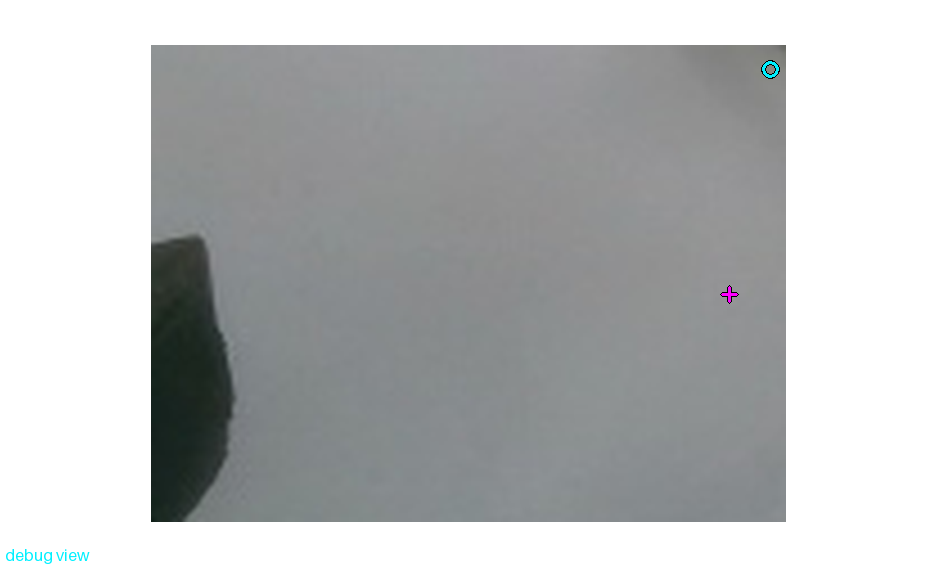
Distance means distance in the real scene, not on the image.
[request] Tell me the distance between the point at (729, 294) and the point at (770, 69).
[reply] 97 mm
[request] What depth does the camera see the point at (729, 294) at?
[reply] 206 mm
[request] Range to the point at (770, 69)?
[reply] 272 mm
